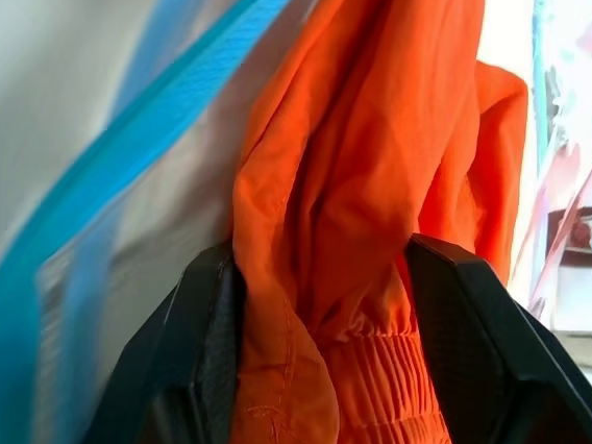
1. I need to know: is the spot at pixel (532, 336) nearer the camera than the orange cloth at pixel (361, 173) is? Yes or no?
Yes.
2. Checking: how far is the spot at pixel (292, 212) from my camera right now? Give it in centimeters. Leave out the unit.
9.5
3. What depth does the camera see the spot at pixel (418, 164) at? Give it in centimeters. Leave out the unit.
9.5
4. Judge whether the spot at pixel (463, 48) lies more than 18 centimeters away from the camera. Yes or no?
No.
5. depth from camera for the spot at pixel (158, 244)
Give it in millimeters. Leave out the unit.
87
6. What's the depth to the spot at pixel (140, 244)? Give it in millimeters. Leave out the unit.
84
